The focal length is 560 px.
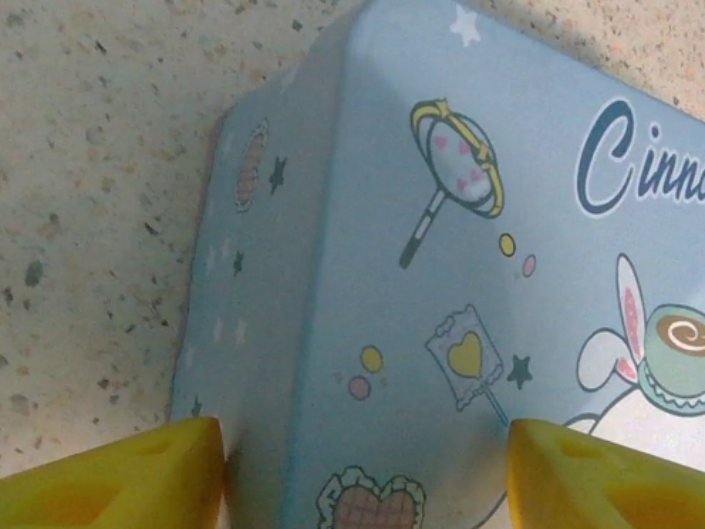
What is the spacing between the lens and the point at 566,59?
3.80 inches

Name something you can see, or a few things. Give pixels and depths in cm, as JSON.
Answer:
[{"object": "tin", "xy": [498, 263], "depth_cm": 9.3}]

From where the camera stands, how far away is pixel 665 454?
118mm

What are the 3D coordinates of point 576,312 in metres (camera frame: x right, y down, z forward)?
(0.041, 0.009, 0.102)

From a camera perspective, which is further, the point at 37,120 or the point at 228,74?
the point at 228,74

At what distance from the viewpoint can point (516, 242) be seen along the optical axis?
95 mm

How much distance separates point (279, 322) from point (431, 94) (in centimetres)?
4.3

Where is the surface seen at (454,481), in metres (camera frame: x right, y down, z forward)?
(0.017, 0.035, 0.091)

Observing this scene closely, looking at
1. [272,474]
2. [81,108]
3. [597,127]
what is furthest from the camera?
[81,108]

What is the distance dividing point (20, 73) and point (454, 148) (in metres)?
0.096

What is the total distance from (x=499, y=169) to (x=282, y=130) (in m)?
0.039

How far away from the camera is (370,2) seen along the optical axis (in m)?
0.082

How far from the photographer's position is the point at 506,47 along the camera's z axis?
0.091 meters

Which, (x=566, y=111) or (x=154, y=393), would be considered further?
(x=154, y=393)

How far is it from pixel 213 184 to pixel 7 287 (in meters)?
0.050

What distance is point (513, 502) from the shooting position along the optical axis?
0.090 metres

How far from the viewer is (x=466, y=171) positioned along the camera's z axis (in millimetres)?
89

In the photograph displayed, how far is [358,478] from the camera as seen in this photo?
83mm
